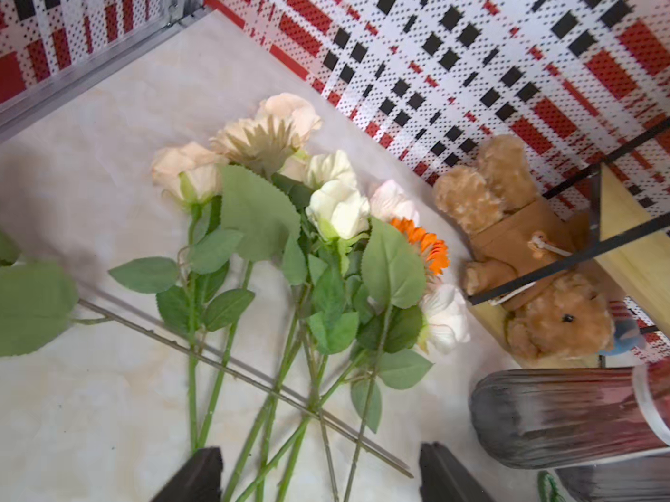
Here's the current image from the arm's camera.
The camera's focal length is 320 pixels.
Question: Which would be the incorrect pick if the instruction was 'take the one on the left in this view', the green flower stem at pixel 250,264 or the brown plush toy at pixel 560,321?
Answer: the brown plush toy

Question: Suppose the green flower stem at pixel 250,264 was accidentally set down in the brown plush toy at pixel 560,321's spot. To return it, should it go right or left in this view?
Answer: left

